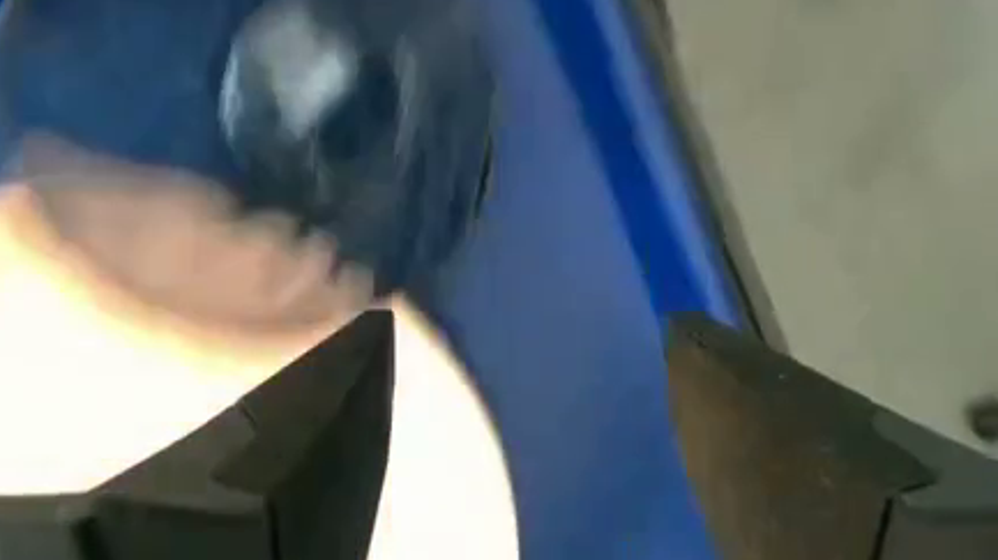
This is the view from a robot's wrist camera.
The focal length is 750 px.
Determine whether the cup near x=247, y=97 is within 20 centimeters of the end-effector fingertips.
yes
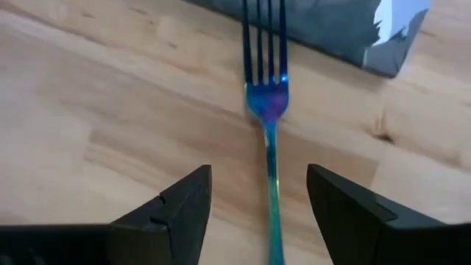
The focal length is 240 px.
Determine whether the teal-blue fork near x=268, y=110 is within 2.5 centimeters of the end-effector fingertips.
no
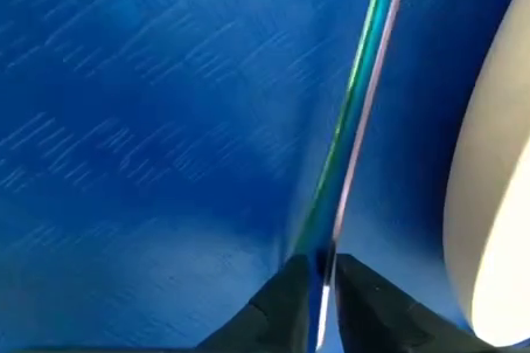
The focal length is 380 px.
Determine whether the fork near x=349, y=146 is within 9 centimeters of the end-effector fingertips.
yes
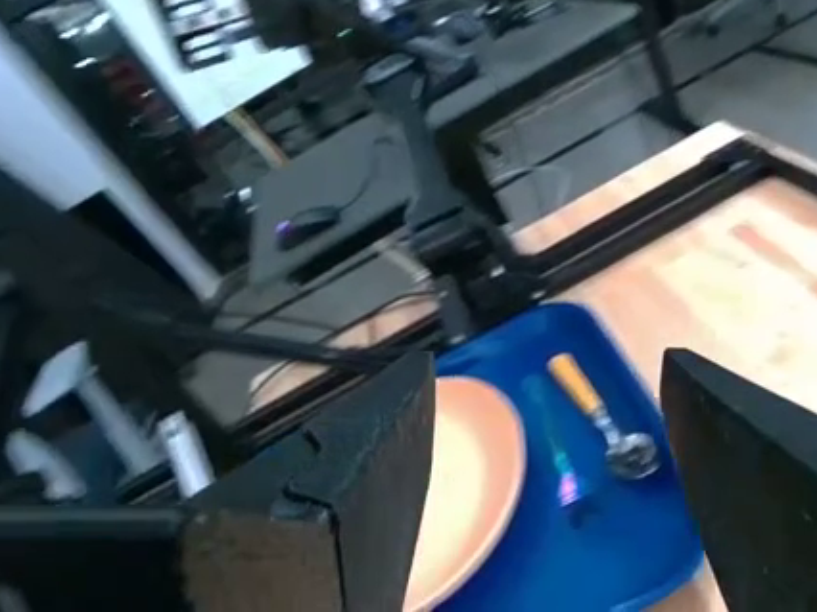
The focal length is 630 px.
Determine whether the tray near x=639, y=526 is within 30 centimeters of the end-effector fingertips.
no
